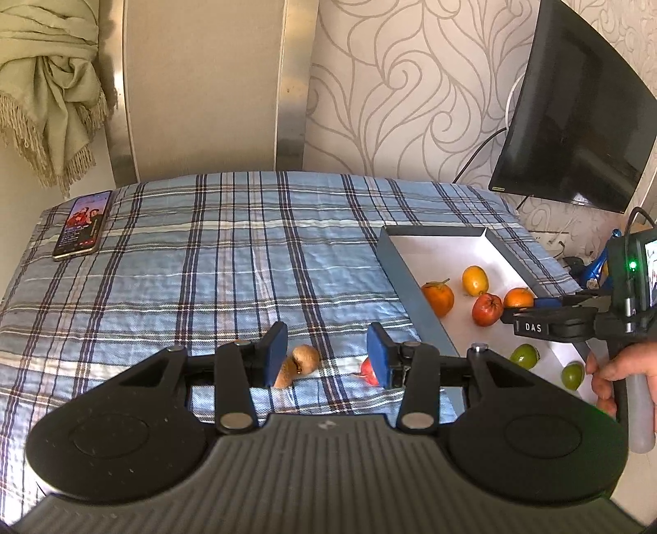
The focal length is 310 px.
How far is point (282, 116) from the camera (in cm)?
49.5
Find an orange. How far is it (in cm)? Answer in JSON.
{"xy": [439, 293], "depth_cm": 28.5}
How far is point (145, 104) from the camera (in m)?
0.427
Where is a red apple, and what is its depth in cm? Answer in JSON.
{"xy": [487, 310], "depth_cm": 27.6}
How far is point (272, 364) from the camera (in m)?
0.103
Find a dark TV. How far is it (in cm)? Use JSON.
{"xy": [575, 128], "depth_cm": 56.0}
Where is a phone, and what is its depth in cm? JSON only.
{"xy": [81, 232], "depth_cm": 33.1}
